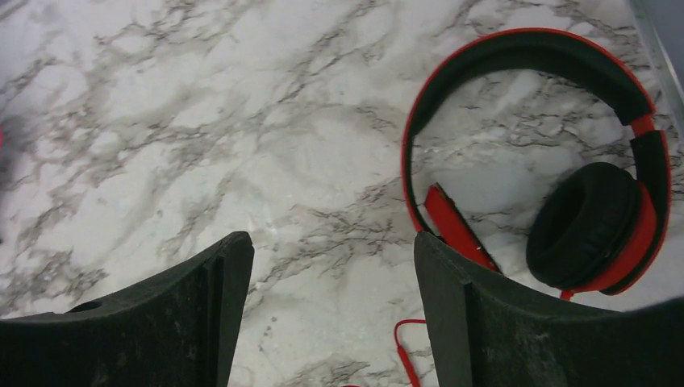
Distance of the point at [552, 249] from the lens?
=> 22.1cm
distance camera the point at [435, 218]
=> 23.4cm
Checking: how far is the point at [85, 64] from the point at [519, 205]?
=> 47.1cm
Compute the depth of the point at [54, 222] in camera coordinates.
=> 41.1cm
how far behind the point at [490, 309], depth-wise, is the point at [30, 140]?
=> 33.9cm
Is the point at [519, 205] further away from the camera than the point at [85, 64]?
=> Nope
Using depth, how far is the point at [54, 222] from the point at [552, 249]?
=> 51.3cm
